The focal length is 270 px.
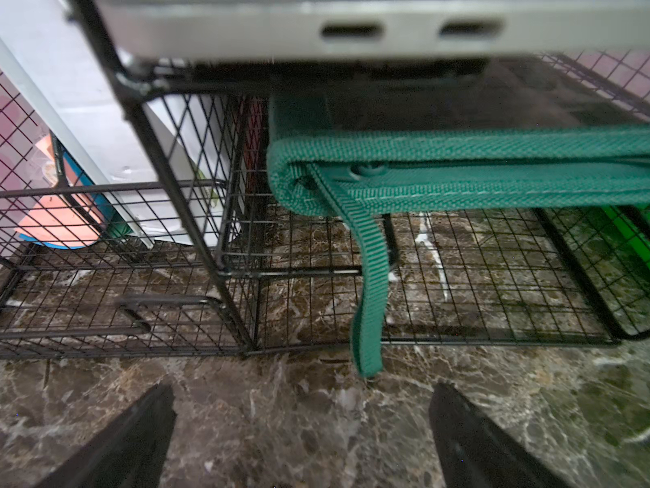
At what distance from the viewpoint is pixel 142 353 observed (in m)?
0.157

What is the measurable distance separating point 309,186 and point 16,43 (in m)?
0.132

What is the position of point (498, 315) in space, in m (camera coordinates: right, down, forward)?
(0.108, 0.042, 0.184)

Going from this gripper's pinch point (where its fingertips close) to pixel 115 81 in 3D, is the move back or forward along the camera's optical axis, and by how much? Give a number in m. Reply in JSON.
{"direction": "back", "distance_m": 0.053}

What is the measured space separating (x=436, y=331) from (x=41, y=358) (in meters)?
0.246

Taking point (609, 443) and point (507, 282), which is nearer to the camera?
point (609, 443)

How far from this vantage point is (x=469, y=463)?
0.270 feet

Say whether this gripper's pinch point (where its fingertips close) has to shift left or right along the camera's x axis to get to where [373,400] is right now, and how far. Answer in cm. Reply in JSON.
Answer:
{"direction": "right", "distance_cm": 3.5}

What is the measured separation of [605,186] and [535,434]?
12.1 cm

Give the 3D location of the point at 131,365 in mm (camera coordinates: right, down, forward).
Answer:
(-117, 69, 155)

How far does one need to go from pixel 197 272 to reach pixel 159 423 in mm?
123

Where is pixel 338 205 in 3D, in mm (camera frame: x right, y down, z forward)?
(4, -12, 88)

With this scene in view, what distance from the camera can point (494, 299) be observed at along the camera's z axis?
190 mm

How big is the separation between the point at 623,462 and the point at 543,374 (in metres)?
0.042

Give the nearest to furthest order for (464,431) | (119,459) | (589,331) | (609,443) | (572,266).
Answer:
(119,459)
(464,431)
(609,443)
(589,331)
(572,266)

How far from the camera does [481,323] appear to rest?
0.180 meters

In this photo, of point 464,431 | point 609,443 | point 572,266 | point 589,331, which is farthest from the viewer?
point 572,266

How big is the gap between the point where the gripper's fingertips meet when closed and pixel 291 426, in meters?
0.064

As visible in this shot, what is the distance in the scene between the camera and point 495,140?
9.0cm

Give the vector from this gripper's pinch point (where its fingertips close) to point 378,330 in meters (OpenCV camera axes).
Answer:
(0.027, -0.023, 0.001)

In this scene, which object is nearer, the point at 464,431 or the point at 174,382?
the point at 464,431

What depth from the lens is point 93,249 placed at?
198 millimetres

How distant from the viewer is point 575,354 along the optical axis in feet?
0.570

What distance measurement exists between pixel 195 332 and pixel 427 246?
0.564 feet

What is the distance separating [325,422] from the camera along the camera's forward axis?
5.76 inches

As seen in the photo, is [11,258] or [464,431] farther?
[11,258]

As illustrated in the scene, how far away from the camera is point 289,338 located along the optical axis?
16.9 centimetres
